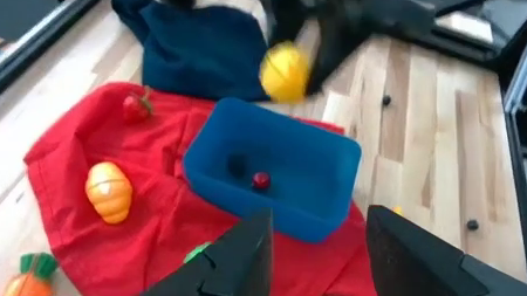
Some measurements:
Would moving the gripper leftward in the image take it from the strawberry @ (137,104) toward the orange carrot? yes
With pixel x growing to the right, is the x of the orange carrot minus the x of the strawberry @ (137,104) positive or negative? negative
To crop the orange carrot out of the photo while keeping the strawberry @ (137,104), which edge should you trim from: bottom or top? bottom
